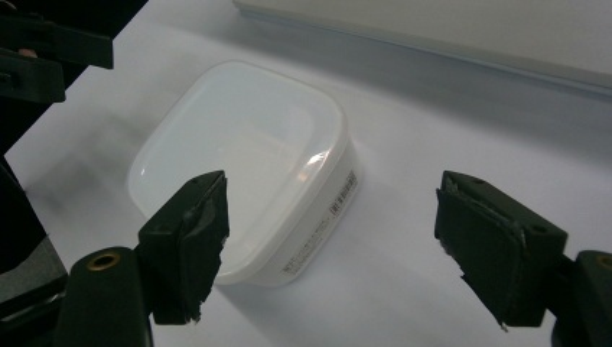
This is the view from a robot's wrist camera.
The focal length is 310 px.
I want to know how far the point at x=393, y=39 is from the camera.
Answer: 23.8 cm
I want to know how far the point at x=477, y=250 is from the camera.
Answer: 8.0 cm
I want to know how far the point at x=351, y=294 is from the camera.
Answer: 17.7 cm
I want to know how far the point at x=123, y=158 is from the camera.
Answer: 31.4 cm
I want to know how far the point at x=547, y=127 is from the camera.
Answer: 17.5 cm
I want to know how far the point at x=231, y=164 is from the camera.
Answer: 16.8 cm
